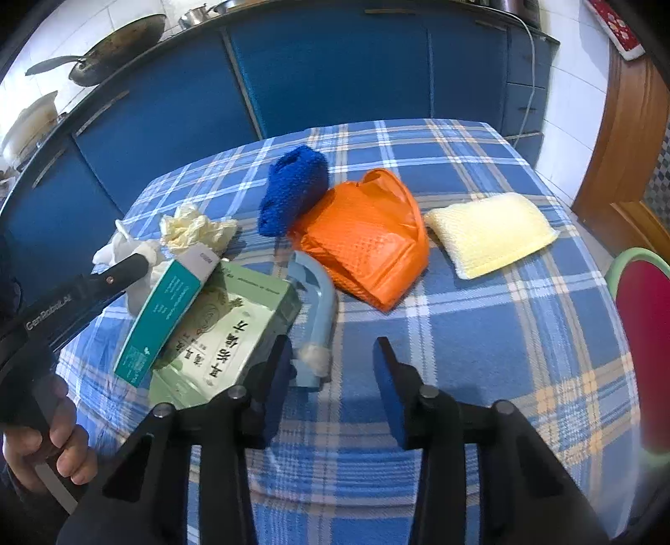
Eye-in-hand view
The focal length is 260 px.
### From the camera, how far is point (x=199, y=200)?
26 centimeters

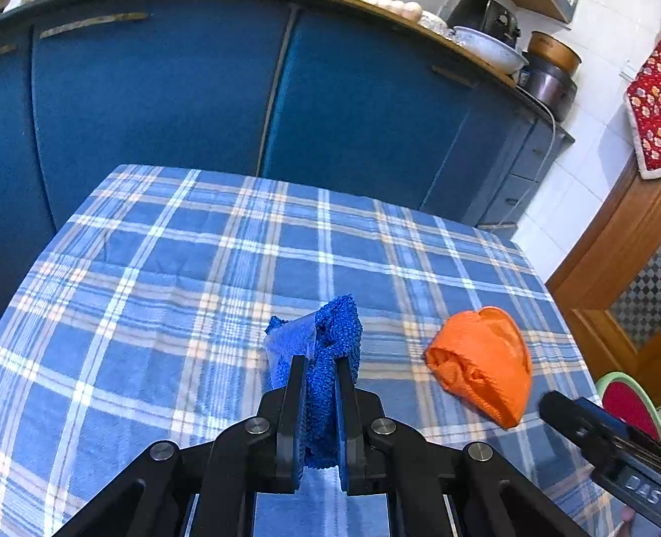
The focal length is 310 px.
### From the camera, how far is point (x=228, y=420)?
15 centimeters

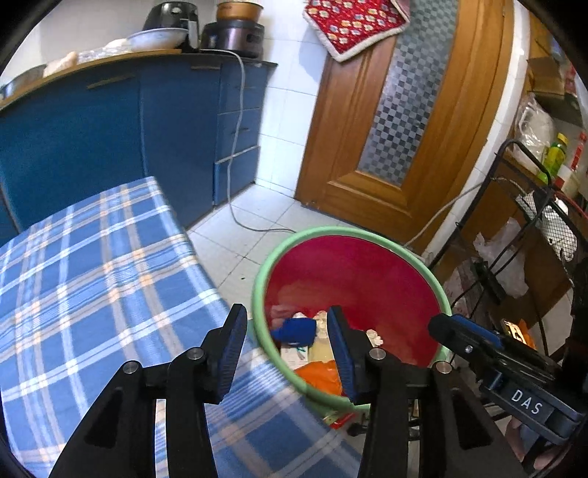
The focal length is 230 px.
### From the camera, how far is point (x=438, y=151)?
84 centimeters

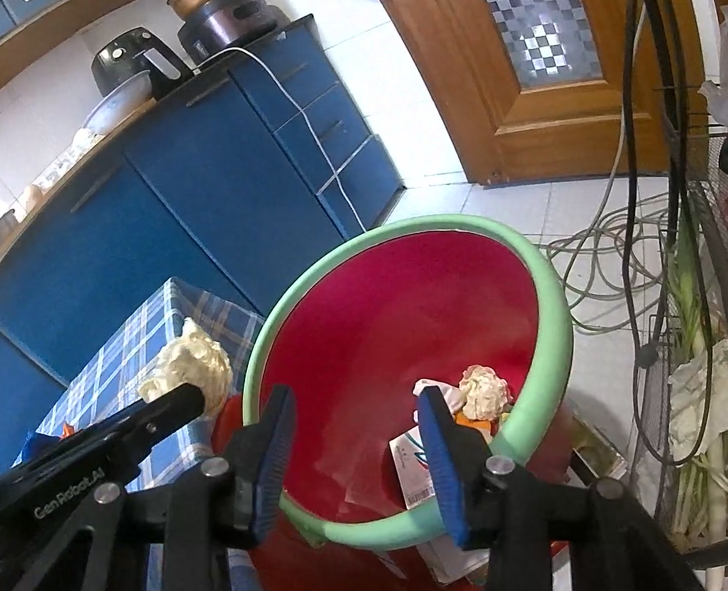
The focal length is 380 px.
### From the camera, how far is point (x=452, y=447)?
9 centimeters

